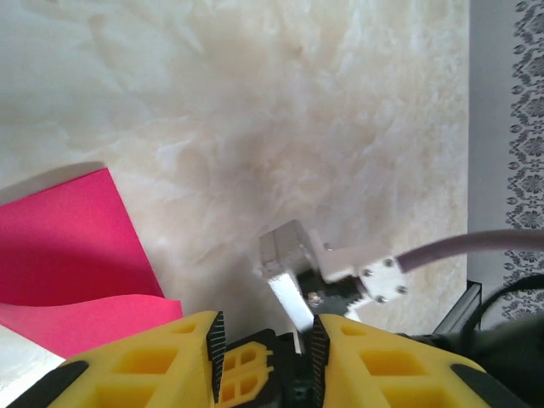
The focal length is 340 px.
**Question:** Tell me which of the surface at (364, 339) and the surface at (115, 263) sits nearer to the lens.
**Answer:** The surface at (364, 339)

**Question:** What's the 3D distance the surface at (364, 339) to the surface at (115, 263)?
**Answer:** 12.9cm

**Question:** What is the true 3D distance from the surface at (365, 69) to the surface at (523, 145)?
**Answer:** 39.0cm

**Question:** Tell me the distance between the camera and the surface at (394, 162).
**Answer:** 34.9cm

**Question:** What depth would a depth sensor at the camera report for the surface at (159, 297)?
**Answer:** 16.6cm

